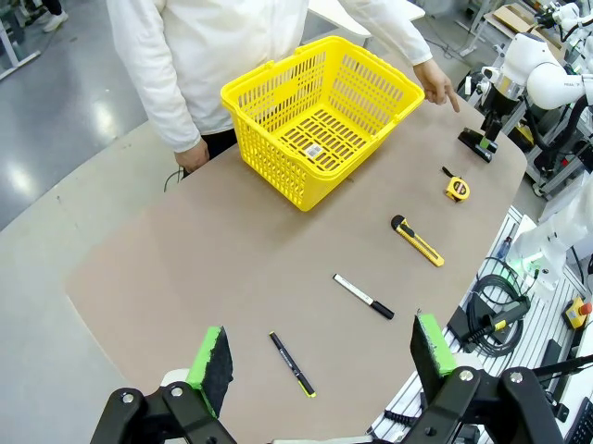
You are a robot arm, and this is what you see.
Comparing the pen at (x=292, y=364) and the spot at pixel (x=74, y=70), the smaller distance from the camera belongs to the pen at (x=292, y=364).
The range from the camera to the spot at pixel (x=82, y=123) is 6 feet.
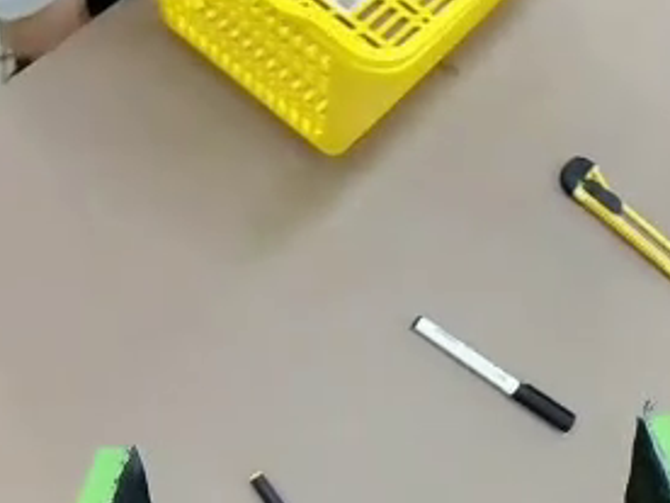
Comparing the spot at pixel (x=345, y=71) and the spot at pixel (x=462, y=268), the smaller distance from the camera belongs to the spot at pixel (x=345, y=71).
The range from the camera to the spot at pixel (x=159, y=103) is 2 feet.
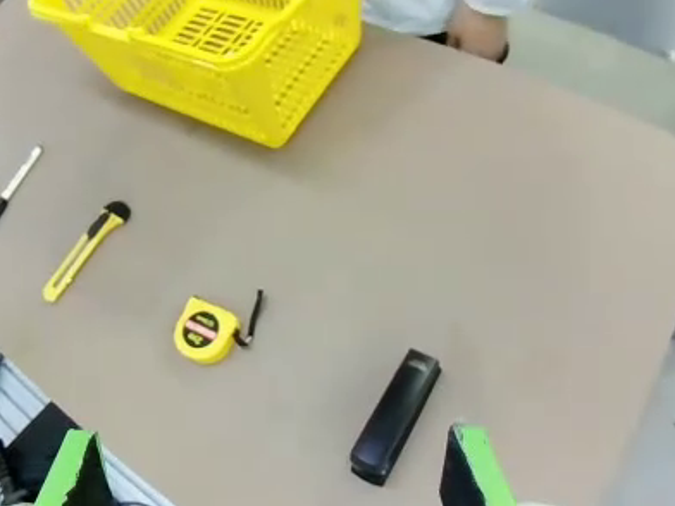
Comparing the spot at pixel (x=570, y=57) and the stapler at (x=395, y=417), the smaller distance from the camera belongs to the stapler at (x=395, y=417).
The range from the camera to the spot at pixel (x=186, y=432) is 2 feet.
